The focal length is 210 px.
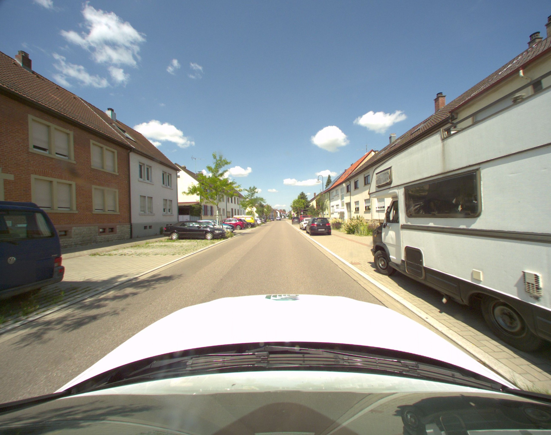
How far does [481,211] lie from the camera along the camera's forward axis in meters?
2.42

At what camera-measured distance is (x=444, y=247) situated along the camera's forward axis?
2982 millimetres

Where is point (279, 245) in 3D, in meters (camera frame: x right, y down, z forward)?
(0.03, 1.57, 11.29)

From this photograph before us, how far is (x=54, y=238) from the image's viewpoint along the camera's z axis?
4.25 m

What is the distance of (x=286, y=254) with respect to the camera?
27.9 feet

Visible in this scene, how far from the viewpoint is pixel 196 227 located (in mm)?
15346

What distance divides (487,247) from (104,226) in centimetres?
1847

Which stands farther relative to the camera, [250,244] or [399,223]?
[250,244]

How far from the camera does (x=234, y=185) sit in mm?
18829

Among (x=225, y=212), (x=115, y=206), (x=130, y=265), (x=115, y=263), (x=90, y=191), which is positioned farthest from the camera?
(x=225, y=212)

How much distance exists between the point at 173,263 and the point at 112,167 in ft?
41.2

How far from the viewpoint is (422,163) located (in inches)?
133

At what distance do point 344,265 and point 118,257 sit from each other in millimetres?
9150

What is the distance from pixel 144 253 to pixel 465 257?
36.9 ft

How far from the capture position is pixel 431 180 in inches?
123

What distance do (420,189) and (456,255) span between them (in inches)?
62.1

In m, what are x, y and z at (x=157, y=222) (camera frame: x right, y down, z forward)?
(-11.91, 0.59, 20.13)

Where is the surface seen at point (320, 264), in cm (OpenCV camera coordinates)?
(129, 153, 655)

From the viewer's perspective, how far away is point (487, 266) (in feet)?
7.74

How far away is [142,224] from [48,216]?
51.0 ft

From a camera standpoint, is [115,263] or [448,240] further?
[115,263]

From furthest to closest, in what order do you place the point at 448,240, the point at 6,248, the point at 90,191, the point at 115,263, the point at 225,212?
the point at 225,212, the point at 90,191, the point at 115,263, the point at 6,248, the point at 448,240

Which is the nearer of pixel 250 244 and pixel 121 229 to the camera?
pixel 250 244
